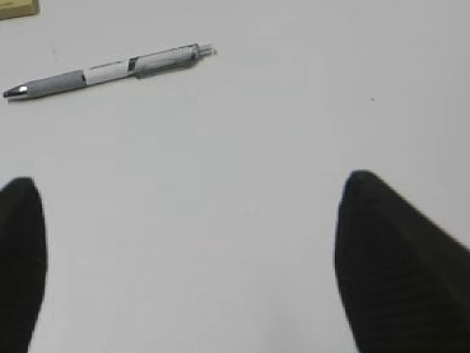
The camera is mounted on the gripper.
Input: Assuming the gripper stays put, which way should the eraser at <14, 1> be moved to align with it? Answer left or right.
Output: right
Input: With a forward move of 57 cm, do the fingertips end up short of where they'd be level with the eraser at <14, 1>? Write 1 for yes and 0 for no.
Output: 0
